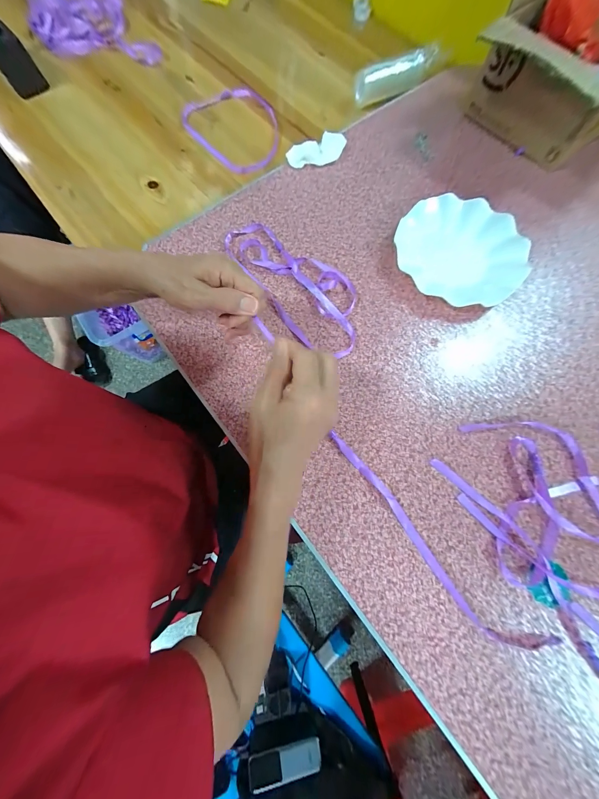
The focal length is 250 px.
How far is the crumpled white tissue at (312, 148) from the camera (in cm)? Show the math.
Edge pixels: (288, 164), (346, 139)
Physical span ~ 10.7 cm
Span in pixels = sqrt((346 - 288)**2 + (164 - 139)**2) = 63 px
Distance from the camera = focal length * physical span / span in pixels = 250 * 10.7 / 63 = 42.5 cm
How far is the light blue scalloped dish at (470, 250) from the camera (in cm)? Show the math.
Edge pixels: (394, 246), (530, 246)
Physical span ~ 20.0 cm
Span in pixels = 530 - 394 = 136 px
Distance from the camera = focal length * physical span / span in pixels = 250 * 20.0 / 136 = 36.8 cm
